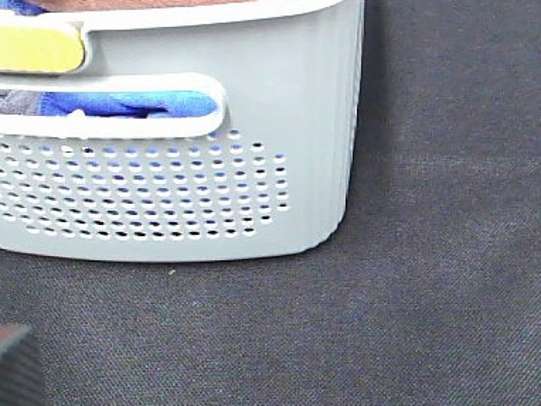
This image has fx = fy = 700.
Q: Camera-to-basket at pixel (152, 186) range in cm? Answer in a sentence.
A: The basket at pixel (152, 186) sits 36.6 centimeters from the camera.
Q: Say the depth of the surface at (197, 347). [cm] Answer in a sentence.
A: The distance between the camera and the surface at (197, 347) comes out to 39.8 centimeters.
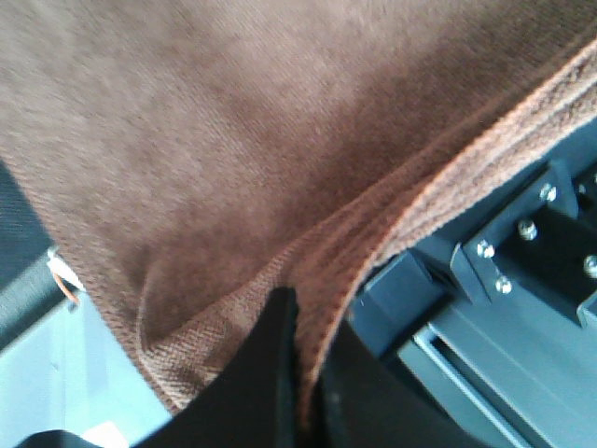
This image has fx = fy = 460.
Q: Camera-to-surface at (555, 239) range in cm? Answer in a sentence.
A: The surface at (555, 239) sits 25.8 centimeters from the camera.
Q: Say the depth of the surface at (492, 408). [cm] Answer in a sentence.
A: The distance between the camera and the surface at (492, 408) comes out to 33.6 centimeters.
